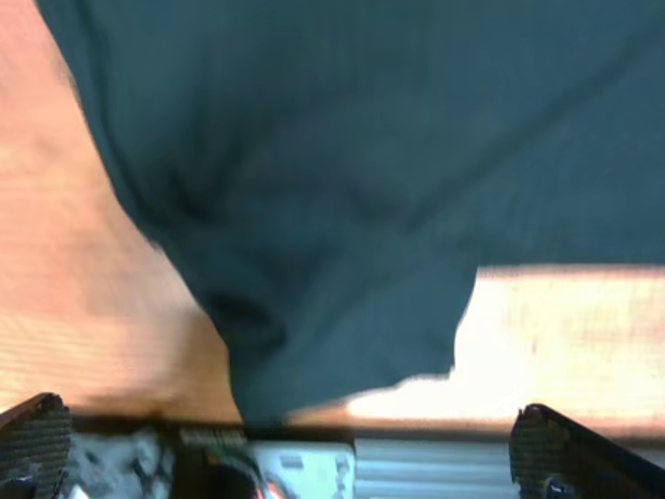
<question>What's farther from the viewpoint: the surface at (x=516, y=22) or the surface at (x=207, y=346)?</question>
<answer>the surface at (x=207, y=346)</answer>
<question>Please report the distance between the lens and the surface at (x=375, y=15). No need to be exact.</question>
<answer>approx. 24cm</answer>
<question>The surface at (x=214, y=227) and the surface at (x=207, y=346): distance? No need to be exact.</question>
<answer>approx. 9cm</answer>
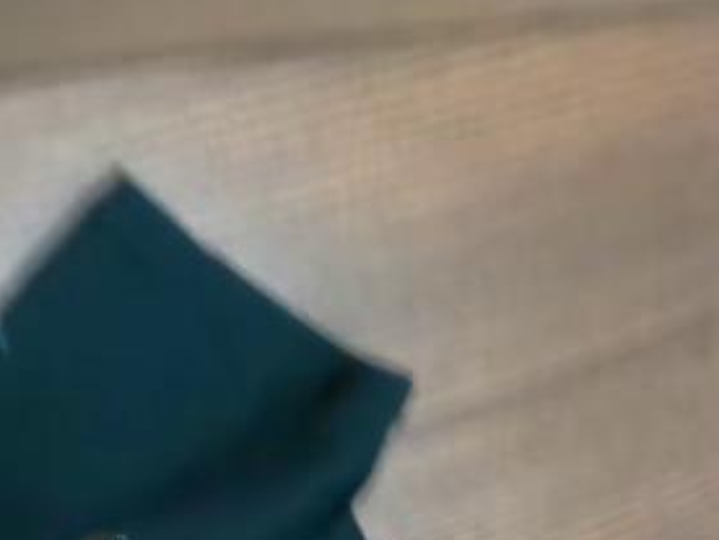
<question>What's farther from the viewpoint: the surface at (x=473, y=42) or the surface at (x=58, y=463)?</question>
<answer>the surface at (x=473, y=42)</answer>
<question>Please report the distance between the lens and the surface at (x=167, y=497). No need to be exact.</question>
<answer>approx. 29cm</answer>
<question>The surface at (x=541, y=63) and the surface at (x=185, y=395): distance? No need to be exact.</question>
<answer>approx. 24cm</answer>
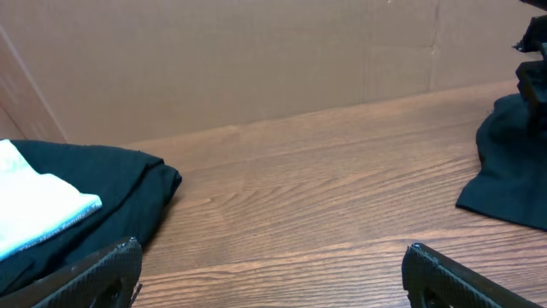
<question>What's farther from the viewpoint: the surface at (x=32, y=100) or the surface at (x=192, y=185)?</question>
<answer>the surface at (x=32, y=100)</answer>
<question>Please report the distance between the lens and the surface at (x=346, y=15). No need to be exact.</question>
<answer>approx. 53cm</answer>
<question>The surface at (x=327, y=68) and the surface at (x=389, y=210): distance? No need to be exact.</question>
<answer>approx. 35cm</answer>
